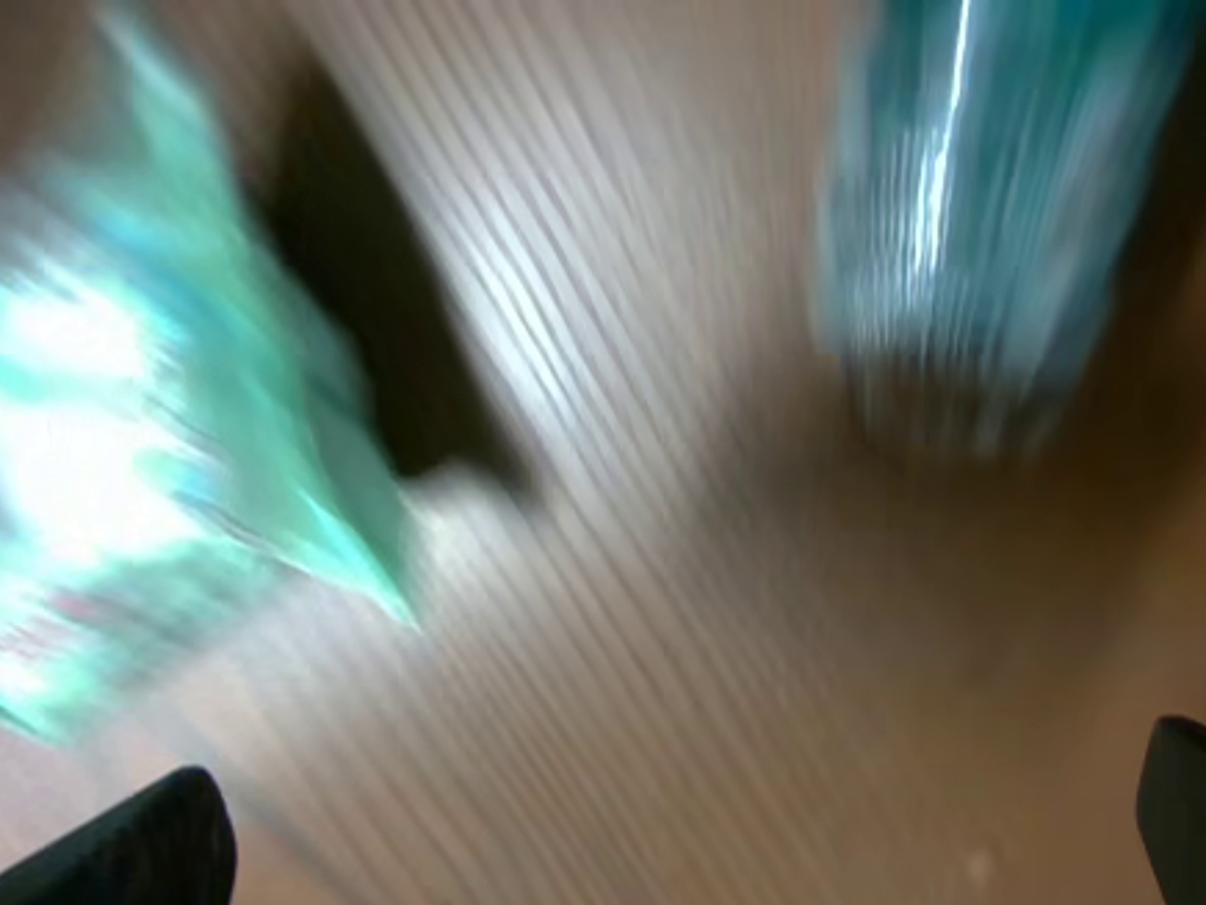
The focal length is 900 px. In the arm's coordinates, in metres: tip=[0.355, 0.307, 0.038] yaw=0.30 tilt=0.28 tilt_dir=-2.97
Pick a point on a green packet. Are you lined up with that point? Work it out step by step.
Green packet: at (84, 416)
Where the gripper would land: (748, 598)
Offset right in the picture ≈ -0.089 m
Offset up in the picture ≈ 0.032 m
Picture right, in the arm's axes = (cos(yaw), sin(yaw)) = (cos(0.30), sin(0.30)) = (0.955, 0.296)
Picture up, in the arm's axes = (-sin(yaw), cos(yaw)) = (-0.296, 0.955)
Move = offset right × picture right + offset up × picture up = -0.089 × (0.955, 0.296) + 0.032 × (-0.296, 0.955) = (-0.094, 0.004) m
New position = tip + move = (0.355, 0.307) + (-0.094, 0.004) = (0.261, 0.311) m
Length of the move = √((-0.094)² + 0.004²) = 0.094 m
Lined up (within 0.02 m)? 0.094 ≥ 0.02, so no
